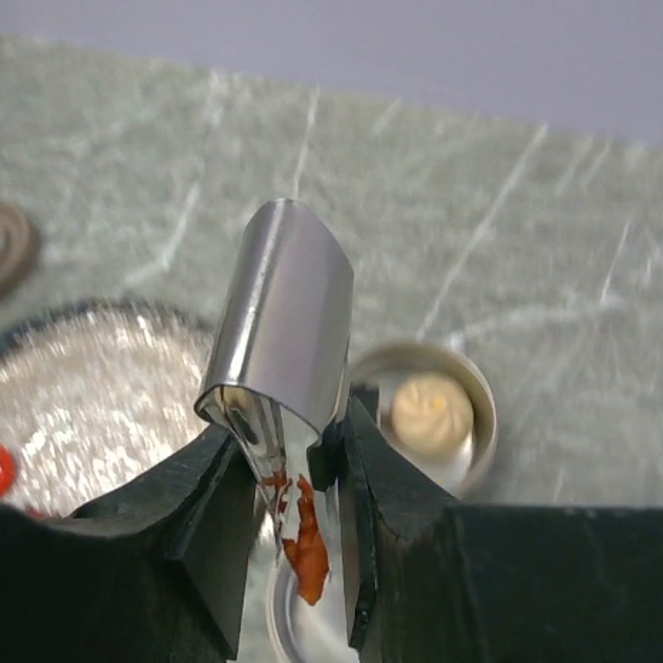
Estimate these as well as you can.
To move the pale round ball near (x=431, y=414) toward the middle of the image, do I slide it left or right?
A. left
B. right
A

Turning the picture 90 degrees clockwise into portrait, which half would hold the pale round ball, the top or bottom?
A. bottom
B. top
A

